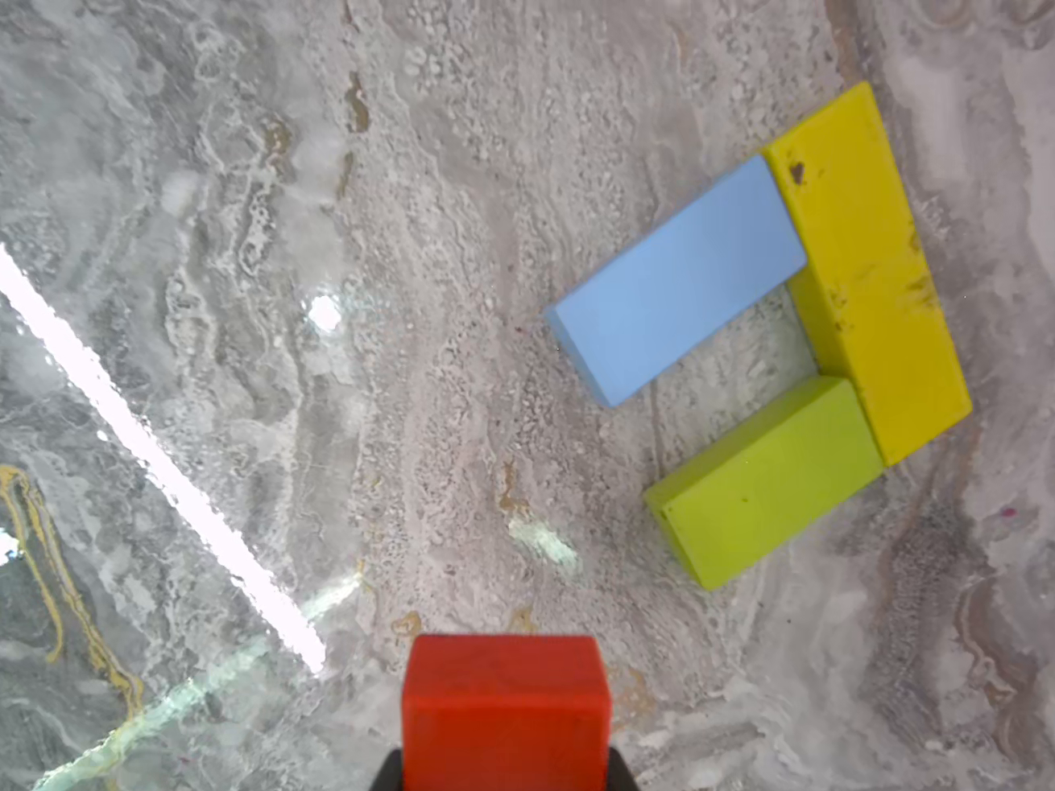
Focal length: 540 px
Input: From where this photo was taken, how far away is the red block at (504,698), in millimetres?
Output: 76 millimetres
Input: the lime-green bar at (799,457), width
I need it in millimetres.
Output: 32 millimetres
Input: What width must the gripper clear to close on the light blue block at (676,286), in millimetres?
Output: 28 millimetres
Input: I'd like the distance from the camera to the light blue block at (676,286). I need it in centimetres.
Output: 13.3 centimetres
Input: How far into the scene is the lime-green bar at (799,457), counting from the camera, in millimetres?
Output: 149 millimetres
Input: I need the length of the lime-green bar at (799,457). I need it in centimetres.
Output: 6.1 centimetres
